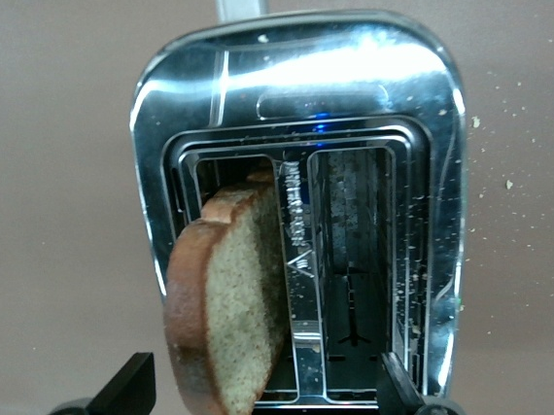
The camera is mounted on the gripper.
The camera is separated from the spot at pixel [333, 348] by 24.0 cm.
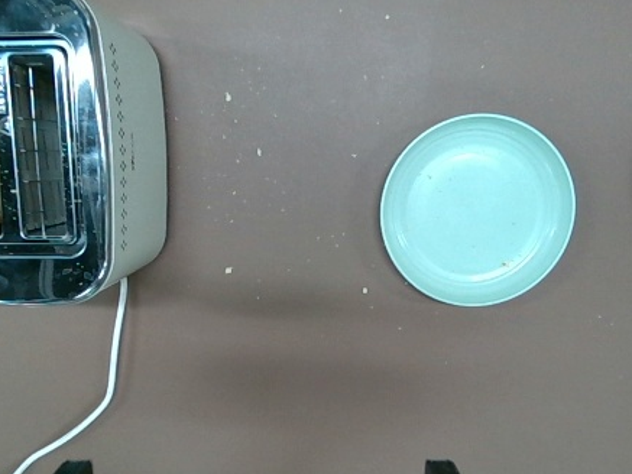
The camera is separated from the spot at pixel [509, 256] by 60.5 cm.
